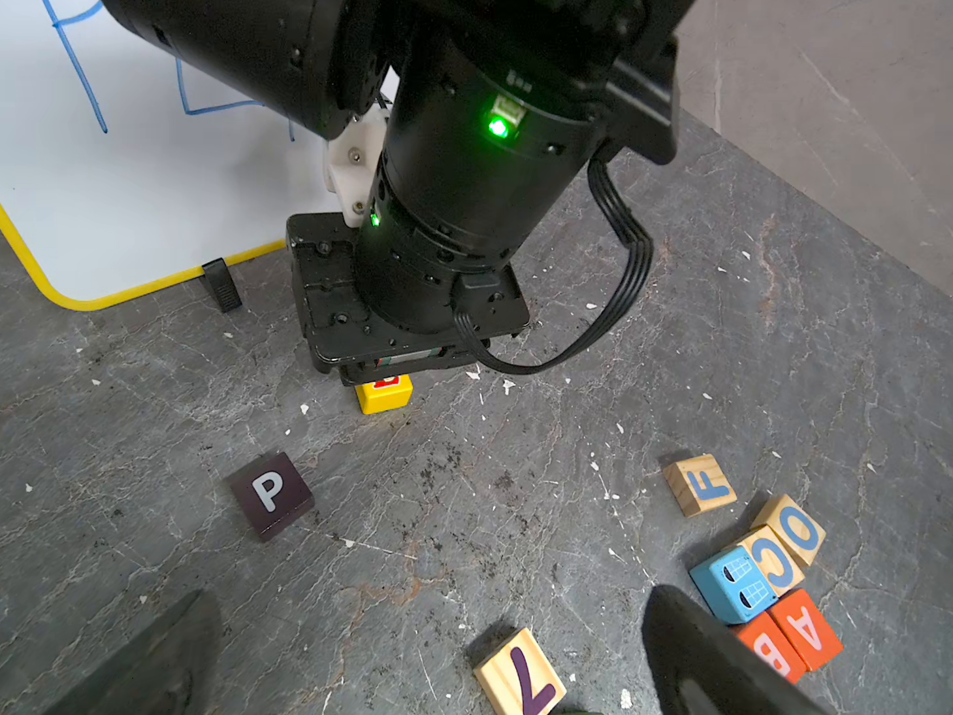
To move the plain wooden block at pixel (696, 478) away from the middle of the image, do I slide it right or left?
right
Would the NumPy slice img[:, :img.shape[1] // 2] include the plain wooden block at pixel (696, 478)?
no
Compared with panning left, does panning the camera right carry less or more chance of the whiteboard at pixel (143, 178) blocking the middle of the view?
less
